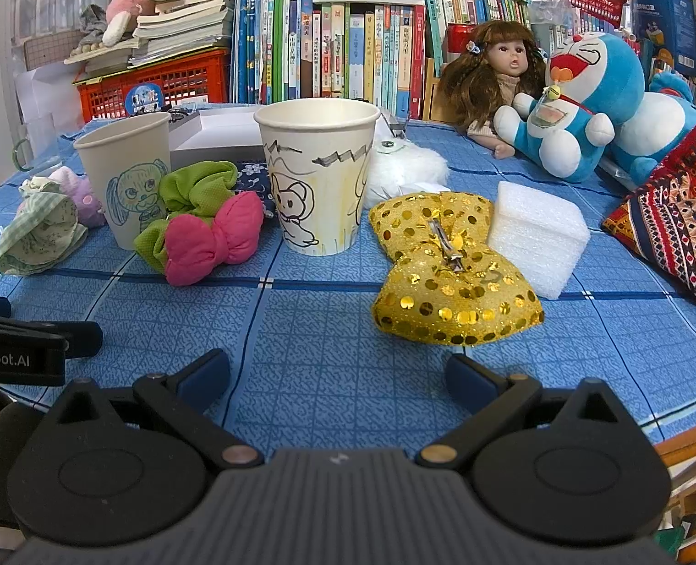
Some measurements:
### What distance separates the surface at (x=485, y=160) from the camera, in centimeters?
39.2 cm.

### Tell me how far it is between the surface at (x=485, y=160) and the surface at (x=237, y=435). Answer in centimeters.
40.9 cm.

### Which of the surface at (x=237, y=435) and the surface at (x=334, y=40) is the camera farther from?
The surface at (x=334, y=40).

### Which of these two is further from the camera: the surface at (x=170, y=105), the surface at (x=253, y=274)?
The surface at (x=170, y=105).

### The surface at (x=252, y=2) — depth, in centimeters?
43.5 cm.

### Give me the range from the camera to the surface at (x=583, y=331). Answer in centimeters.
17.3 cm.

### Quick check: how far is the surface at (x=252, y=2) from the surface at (x=170, y=105), in centimeters?
25.2 cm.

